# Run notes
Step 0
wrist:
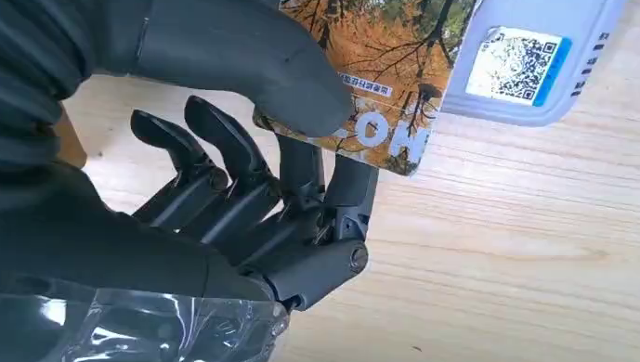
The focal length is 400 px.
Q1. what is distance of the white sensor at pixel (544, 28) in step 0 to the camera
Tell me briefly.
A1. 0.108 m or so.

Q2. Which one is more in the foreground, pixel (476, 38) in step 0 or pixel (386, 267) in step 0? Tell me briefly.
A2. Looks like pixel (476, 38) in step 0.

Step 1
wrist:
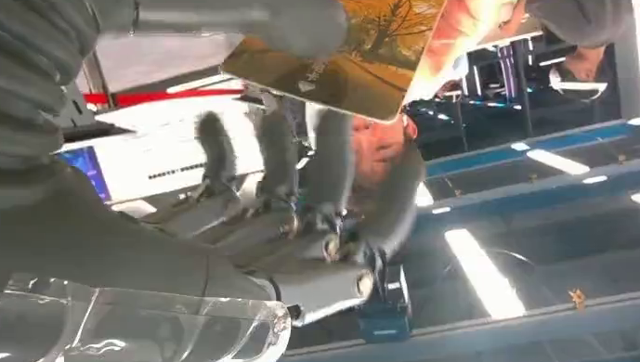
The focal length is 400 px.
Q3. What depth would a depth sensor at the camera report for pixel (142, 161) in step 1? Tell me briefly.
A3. About 5.227 m from the camera.

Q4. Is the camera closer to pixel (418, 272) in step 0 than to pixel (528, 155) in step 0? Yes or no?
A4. No.

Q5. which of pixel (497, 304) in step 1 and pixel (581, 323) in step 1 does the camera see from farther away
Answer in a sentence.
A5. Pixel (497, 304) in step 1 is more distant.

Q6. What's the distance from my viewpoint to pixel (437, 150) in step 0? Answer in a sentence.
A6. The depth is 0.172 m.

